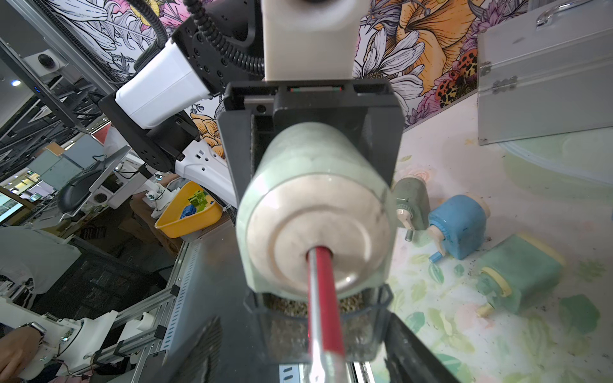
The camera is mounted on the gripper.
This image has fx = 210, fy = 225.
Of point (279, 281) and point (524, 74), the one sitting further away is point (524, 74).
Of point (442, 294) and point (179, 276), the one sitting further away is point (179, 276).
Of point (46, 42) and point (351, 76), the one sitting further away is point (46, 42).
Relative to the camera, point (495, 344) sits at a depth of 0.276 metres.
